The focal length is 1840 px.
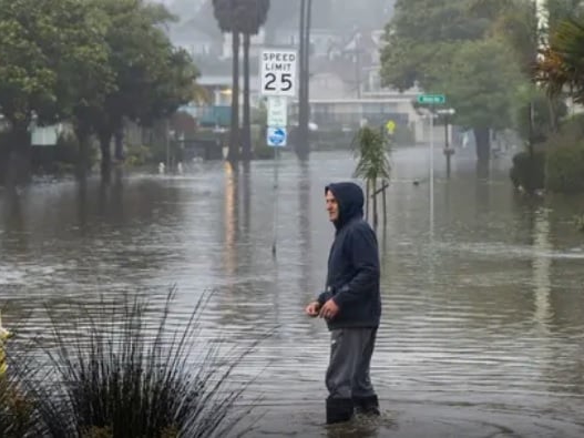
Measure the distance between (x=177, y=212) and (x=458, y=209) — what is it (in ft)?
20.8

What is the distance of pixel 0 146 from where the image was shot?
6697cm

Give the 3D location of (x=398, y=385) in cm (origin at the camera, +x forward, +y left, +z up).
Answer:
(1365, -79, -124)

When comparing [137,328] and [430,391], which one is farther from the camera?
[430,391]

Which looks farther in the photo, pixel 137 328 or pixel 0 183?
pixel 0 183

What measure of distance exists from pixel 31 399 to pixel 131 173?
64.7 m

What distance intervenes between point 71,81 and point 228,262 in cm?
4059

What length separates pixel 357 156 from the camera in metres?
37.7

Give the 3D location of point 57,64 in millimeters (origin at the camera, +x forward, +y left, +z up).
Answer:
(64683, 8259, 5415)

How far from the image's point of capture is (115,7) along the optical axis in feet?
256

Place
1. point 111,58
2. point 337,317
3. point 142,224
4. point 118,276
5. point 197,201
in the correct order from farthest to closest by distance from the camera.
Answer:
point 111,58
point 197,201
point 142,224
point 118,276
point 337,317

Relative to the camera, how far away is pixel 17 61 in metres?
62.2

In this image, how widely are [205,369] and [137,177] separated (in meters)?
54.1

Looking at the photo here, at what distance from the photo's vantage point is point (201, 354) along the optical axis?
15.2 m

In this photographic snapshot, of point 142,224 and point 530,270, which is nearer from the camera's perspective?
point 530,270

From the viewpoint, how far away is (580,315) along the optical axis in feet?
61.0

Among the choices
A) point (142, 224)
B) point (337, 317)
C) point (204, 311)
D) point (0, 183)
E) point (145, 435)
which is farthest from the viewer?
point (0, 183)

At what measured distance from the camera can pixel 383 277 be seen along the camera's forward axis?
23314 mm

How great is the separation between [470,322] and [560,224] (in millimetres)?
17356

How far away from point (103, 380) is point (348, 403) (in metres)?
2.53

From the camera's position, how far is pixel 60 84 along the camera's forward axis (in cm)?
6474

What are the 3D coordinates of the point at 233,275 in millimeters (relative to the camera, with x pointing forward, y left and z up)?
(23747, 759, -730)

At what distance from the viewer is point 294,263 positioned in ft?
84.6
